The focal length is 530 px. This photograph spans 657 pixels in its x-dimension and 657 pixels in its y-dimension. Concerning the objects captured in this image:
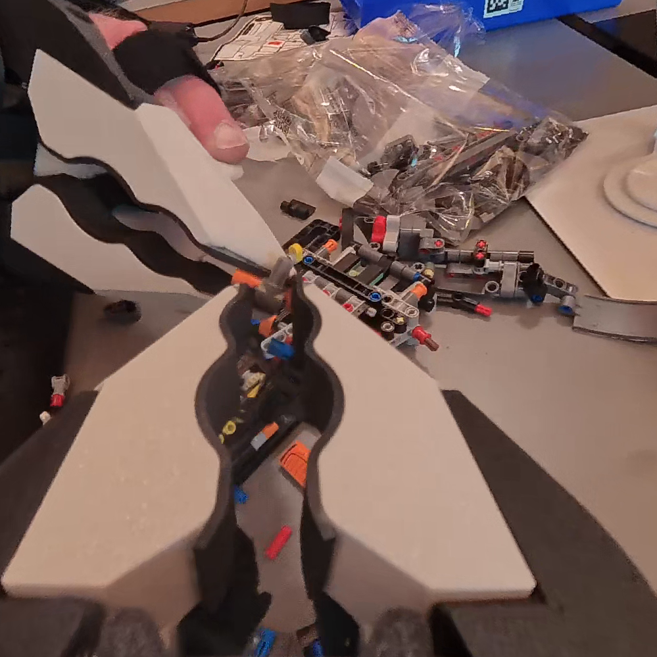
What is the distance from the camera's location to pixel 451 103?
43.3cm

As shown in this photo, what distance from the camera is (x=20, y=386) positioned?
28.2 centimetres

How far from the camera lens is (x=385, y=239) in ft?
1.111

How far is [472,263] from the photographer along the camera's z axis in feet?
1.102

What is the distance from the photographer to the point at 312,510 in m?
0.077

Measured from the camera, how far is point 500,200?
36.5cm

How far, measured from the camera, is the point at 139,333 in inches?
13.06

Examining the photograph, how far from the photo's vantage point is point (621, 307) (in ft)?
1.013
